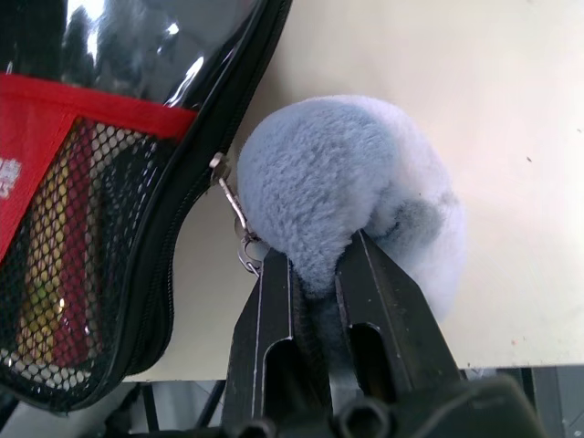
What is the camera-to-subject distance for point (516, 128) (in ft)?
0.44

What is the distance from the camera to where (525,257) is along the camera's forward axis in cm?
13.7

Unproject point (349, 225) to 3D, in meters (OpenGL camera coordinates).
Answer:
(0.013, -0.002, -0.077)

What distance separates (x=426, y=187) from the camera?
9.0cm

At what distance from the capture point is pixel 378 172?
0.08m

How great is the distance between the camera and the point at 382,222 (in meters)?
0.08

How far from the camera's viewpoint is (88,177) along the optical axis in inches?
5.15

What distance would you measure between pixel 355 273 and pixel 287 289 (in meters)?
0.01

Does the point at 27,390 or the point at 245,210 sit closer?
the point at 245,210

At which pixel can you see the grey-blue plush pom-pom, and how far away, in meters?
[350,196], 0.077 meters

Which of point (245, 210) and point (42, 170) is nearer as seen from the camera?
point (245, 210)

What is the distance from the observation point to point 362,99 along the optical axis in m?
0.09

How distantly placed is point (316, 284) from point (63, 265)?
11.0 cm

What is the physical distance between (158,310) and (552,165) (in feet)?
0.52

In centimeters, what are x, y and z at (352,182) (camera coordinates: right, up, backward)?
(1.4, 0.8, -7.7)

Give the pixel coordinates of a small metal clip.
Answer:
[239,212]

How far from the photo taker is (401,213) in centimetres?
8.5

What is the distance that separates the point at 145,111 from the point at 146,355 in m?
0.09
